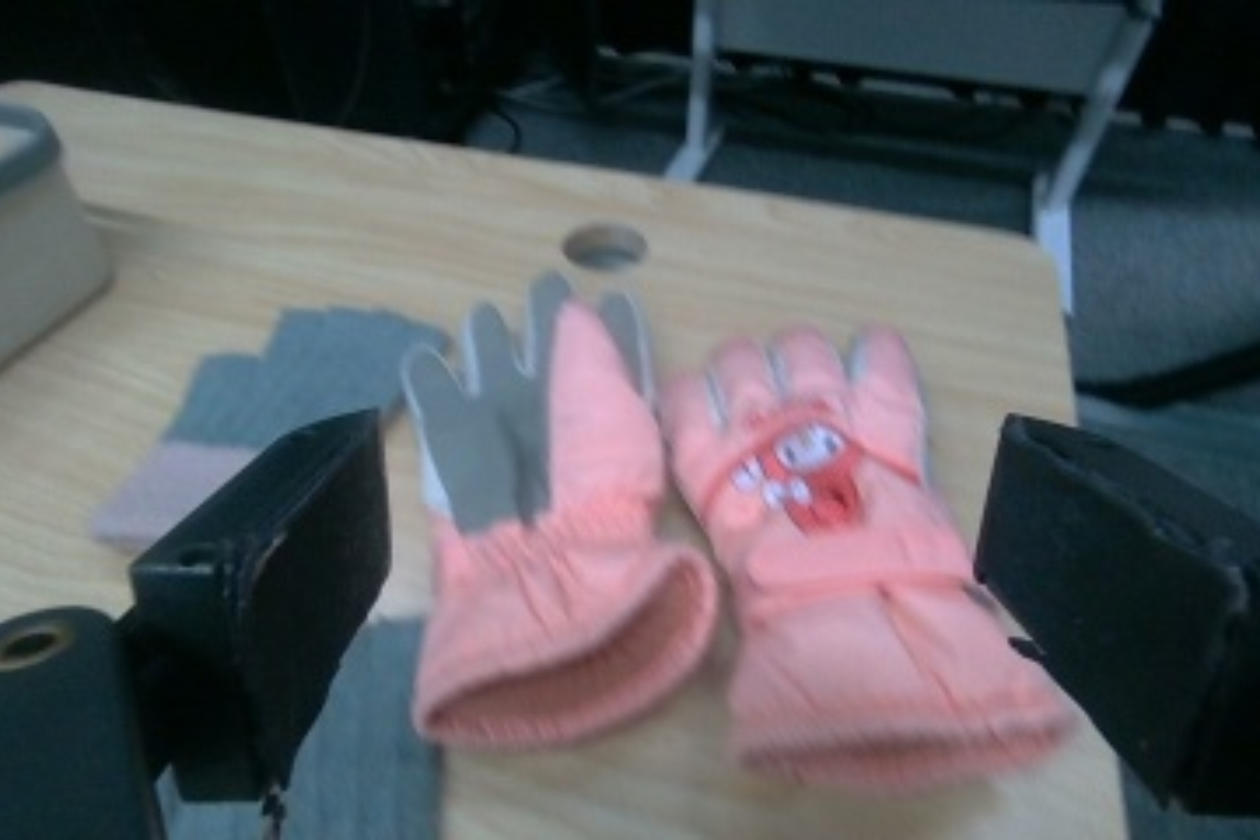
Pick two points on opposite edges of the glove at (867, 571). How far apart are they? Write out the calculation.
Actual size ≈ 17.8 cm
Endpoints: (817, 334), (914, 789)
Apparent size = sqrt((914 - 817)^2 + (789 - 334)^2) = 465 px
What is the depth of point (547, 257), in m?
0.440
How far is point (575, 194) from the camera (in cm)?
48.8
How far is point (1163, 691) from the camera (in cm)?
6.7
